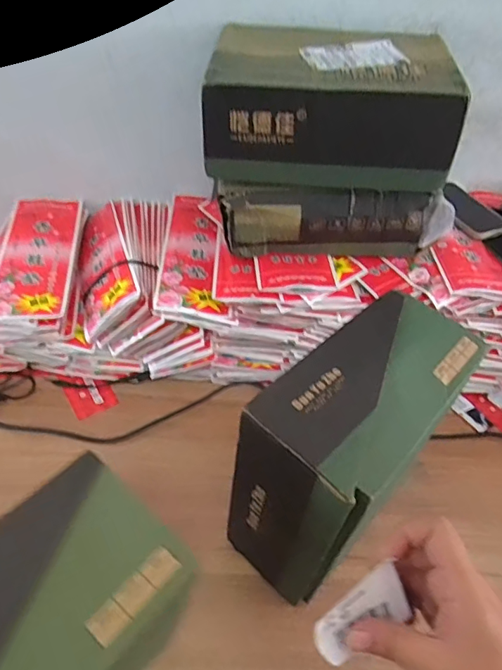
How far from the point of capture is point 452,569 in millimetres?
294

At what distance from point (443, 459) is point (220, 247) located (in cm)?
48.3

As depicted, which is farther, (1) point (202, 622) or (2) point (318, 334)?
(2) point (318, 334)

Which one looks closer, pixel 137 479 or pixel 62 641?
pixel 62 641

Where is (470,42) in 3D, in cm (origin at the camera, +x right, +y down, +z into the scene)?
(32.5, -43.1, 75.0)

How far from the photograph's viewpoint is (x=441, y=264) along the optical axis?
0.78 m

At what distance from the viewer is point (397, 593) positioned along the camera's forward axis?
0.32m

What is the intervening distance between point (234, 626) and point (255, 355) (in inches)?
15.31

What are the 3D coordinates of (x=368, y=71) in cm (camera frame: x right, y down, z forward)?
(14.5, -32.4, 62.5)

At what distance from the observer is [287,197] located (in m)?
0.69

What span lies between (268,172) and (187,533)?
1.651 feet

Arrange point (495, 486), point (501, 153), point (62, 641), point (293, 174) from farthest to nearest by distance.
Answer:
point (501, 153), point (495, 486), point (293, 174), point (62, 641)

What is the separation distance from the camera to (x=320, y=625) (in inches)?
11.64

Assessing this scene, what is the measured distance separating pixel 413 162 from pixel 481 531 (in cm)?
53.6

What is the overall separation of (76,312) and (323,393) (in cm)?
52.5

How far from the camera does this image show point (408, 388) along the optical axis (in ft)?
1.65

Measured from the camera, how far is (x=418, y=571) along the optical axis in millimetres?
324

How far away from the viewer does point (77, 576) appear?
36.1 centimetres

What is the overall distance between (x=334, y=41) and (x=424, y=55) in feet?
0.40

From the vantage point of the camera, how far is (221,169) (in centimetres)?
67.7

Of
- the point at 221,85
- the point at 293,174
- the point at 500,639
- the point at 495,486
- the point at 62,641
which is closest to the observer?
the point at 500,639

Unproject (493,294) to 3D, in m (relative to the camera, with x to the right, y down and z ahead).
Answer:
(0.347, -0.058, 0.726)

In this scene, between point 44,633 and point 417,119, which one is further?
point 417,119
